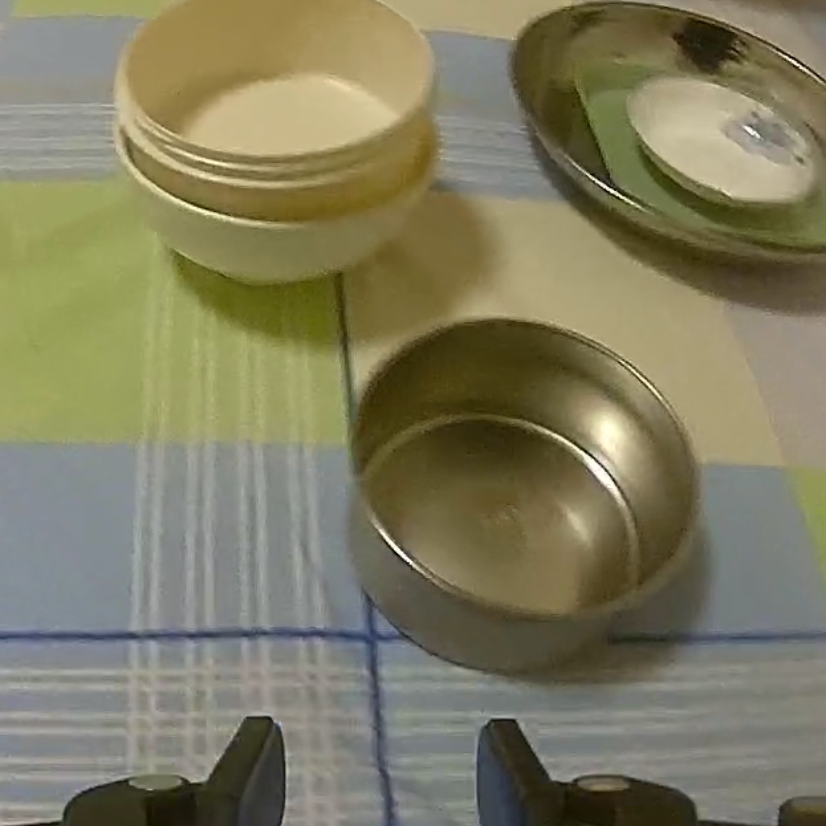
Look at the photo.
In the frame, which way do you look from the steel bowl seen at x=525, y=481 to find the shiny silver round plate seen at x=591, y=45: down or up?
up
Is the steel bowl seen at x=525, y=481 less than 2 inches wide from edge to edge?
no
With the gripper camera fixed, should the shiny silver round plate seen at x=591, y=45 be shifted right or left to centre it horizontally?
left
